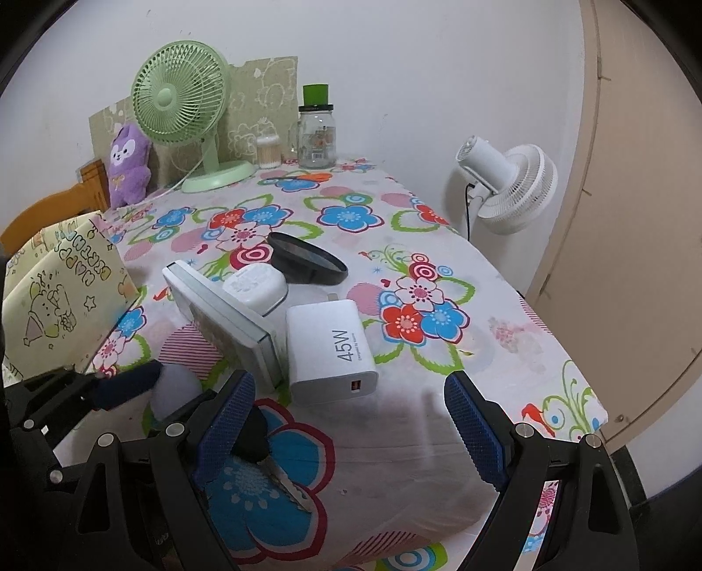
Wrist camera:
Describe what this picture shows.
An open black gripper faces a table with a floral cover holding a white charger, a key, a green fan, a jar and other small items, with a white fan beyond the table.
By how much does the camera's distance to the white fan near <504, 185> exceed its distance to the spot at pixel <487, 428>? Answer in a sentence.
The white fan near <504, 185> is 50.3cm farther back.
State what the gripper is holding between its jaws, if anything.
Nothing, the jaws are open
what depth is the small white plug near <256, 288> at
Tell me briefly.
Roughly 19.1cm.
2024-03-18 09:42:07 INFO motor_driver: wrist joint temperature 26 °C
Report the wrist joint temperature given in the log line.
26 °C
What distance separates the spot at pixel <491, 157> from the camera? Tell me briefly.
About 54.0cm from the camera.
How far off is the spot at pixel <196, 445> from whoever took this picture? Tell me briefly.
6.4cm or so.
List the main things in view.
Fans, charger, key, jar, purple plush toy, box, table
